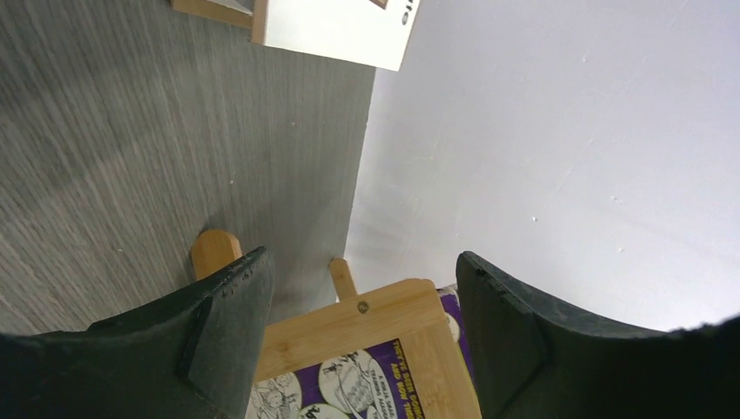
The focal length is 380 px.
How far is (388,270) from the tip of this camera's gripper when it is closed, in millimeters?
511

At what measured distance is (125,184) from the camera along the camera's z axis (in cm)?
17.8

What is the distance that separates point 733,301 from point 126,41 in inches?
23.74

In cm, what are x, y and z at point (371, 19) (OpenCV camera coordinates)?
(0.1, -12.9, 25.2)

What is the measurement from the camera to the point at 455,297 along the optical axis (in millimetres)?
227

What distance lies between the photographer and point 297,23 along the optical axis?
0.18m

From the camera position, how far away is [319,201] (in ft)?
1.40

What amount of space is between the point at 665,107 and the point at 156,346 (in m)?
0.43

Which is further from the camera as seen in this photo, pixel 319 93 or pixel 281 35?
pixel 319 93

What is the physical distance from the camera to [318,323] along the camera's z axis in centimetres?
22.4

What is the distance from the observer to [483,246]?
0.53 m

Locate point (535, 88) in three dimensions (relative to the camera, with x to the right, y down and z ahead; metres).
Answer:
(0.167, -0.124, 0.377)

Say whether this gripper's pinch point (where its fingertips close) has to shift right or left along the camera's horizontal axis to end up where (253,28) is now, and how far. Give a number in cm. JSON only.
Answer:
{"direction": "left", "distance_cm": 4.4}

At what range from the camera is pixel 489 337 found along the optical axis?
107 millimetres

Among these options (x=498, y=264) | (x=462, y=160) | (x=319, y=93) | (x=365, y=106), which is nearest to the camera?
(x=319, y=93)

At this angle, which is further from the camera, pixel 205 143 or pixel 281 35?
pixel 205 143

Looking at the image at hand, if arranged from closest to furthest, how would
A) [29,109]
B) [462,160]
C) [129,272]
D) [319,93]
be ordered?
[29,109], [129,272], [319,93], [462,160]

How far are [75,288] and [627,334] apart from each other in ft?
0.71

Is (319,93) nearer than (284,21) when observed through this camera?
No

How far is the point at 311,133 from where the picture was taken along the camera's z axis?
0.34 m

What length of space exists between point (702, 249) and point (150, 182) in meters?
0.52

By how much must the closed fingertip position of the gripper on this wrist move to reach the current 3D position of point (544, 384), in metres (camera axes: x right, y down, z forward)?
(0.037, 0.016, -0.075)

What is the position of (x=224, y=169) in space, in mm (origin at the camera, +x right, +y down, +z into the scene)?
(-94, -27, 244)

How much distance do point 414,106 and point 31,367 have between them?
43.5 centimetres

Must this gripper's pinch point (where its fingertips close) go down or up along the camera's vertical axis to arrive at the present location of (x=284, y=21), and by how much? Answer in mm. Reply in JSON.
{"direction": "up", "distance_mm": 103}

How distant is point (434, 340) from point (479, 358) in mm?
99

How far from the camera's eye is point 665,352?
0.148 feet
